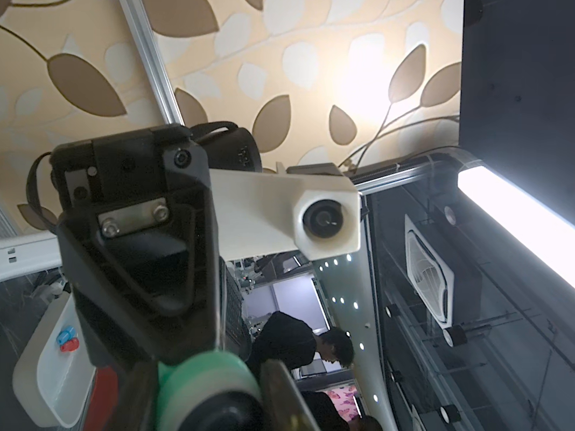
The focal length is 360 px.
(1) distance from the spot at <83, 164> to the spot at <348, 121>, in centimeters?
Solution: 60 centimeters
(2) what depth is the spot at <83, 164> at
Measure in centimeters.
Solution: 16 centimeters
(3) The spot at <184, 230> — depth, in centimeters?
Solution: 15 centimeters
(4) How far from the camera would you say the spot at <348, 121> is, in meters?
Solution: 0.70 meters
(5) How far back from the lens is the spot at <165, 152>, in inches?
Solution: 6 inches
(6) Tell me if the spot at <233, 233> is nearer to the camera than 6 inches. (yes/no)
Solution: no
